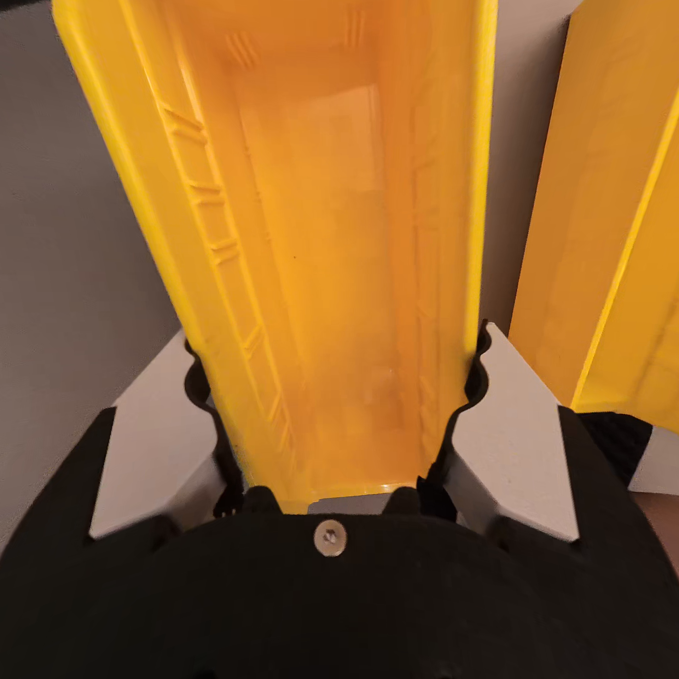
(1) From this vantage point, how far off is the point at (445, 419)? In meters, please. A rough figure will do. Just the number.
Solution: 0.14
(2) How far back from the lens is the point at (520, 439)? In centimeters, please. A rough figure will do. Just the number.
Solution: 7
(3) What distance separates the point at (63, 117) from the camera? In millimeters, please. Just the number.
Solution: 202
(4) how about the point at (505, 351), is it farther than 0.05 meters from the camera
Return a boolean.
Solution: true
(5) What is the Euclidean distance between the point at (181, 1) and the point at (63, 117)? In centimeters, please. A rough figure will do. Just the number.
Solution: 17
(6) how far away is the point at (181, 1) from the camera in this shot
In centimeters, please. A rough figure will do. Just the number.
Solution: 11
